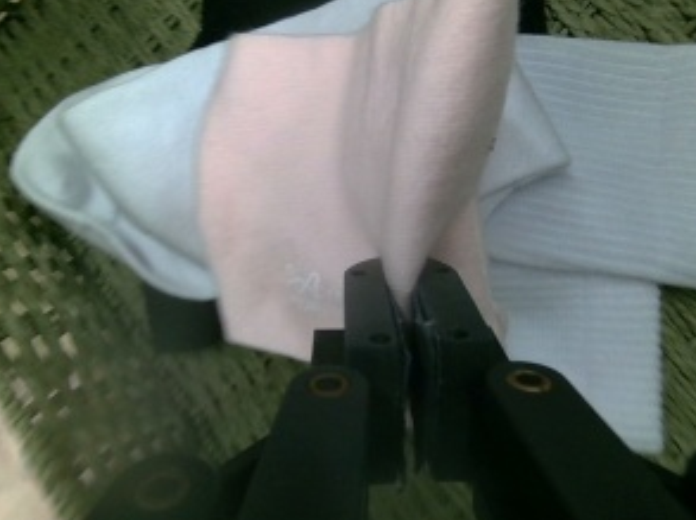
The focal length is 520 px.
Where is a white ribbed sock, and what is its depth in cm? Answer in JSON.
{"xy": [630, 217], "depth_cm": 14.4}
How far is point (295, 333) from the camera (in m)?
0.137
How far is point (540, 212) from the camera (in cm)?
14.8
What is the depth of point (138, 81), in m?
0.163
